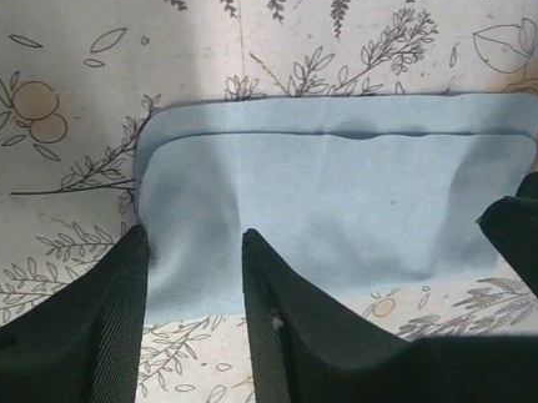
| the light blue cloth seen at (365, 206) offset from the fingertips along pointing direction | 0.8 inches |
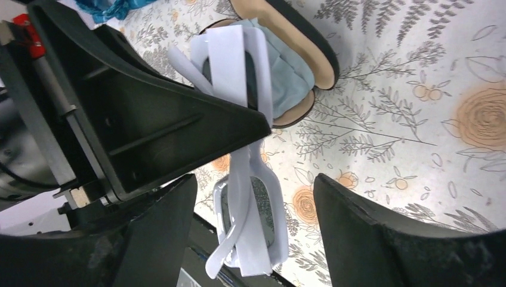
| the light blue cloth seen at (292, 76) offset from the fingertips along pointing direction | 5.2 inches |
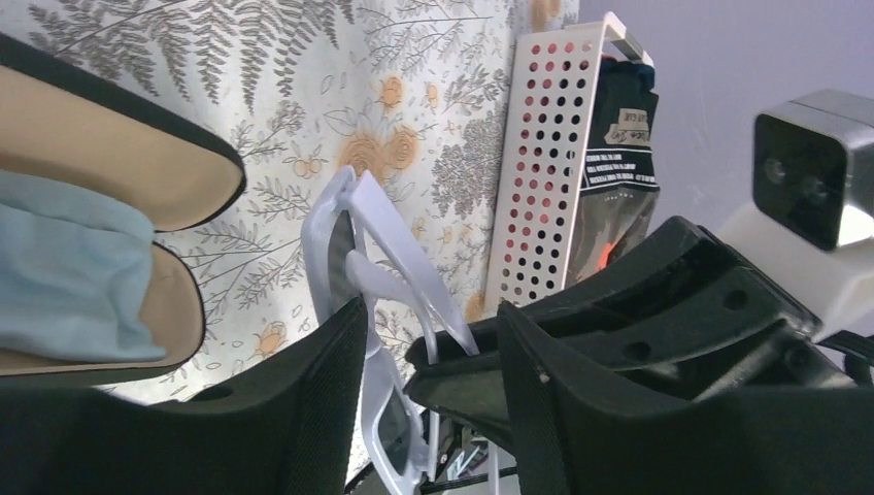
| the light blue cloth seen at (77, 236) offset from the fingertips along pointing direction | 0.9 inches |
